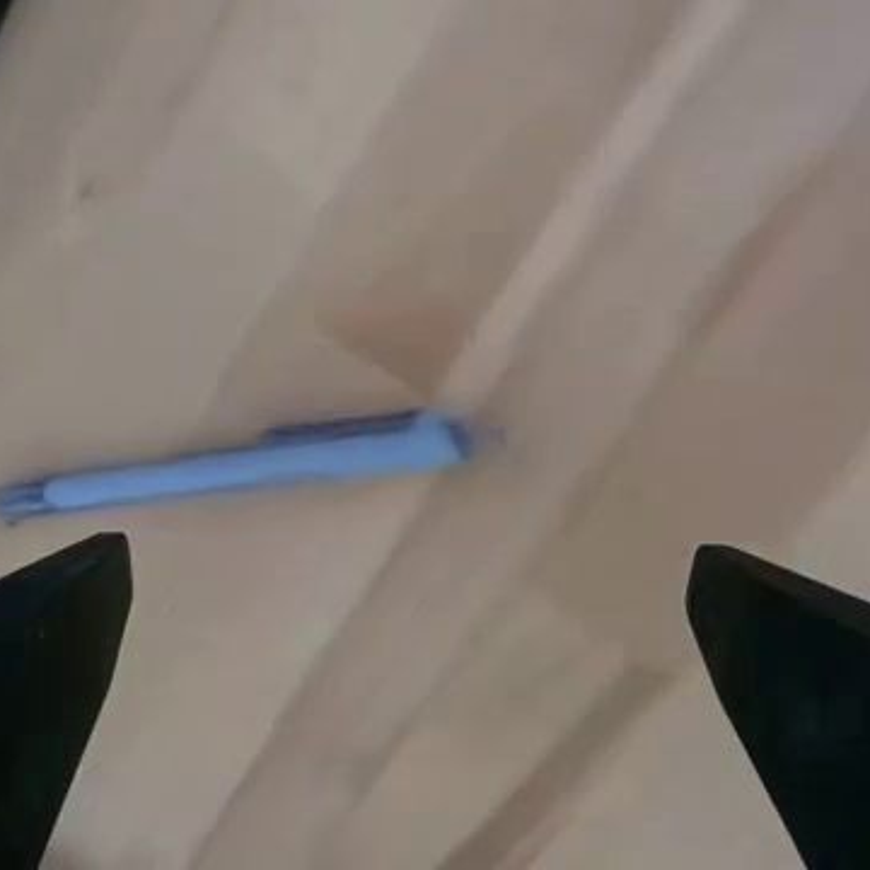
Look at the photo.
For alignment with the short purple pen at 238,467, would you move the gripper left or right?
For the short purple pen at 238,467, it's left.
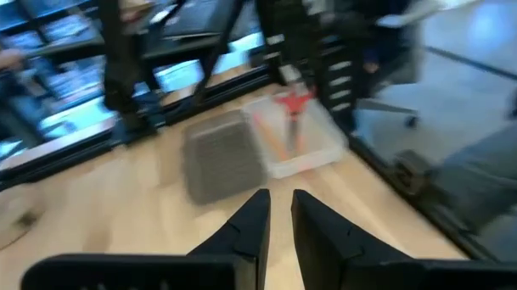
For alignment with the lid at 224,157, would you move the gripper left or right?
For the lid at 224,157, it's left.
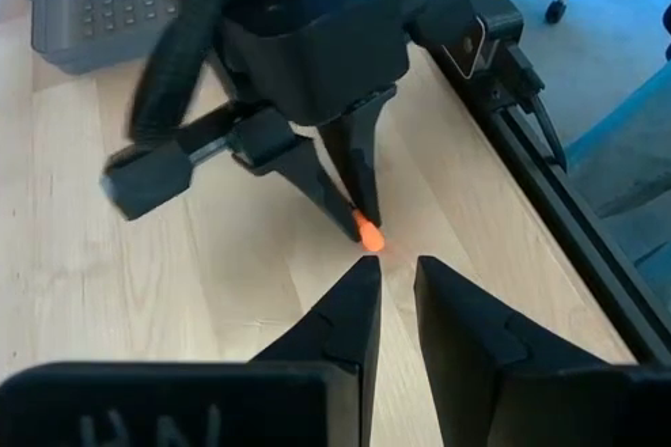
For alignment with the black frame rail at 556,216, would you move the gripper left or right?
For the black frame rail at 556,216, it's right.
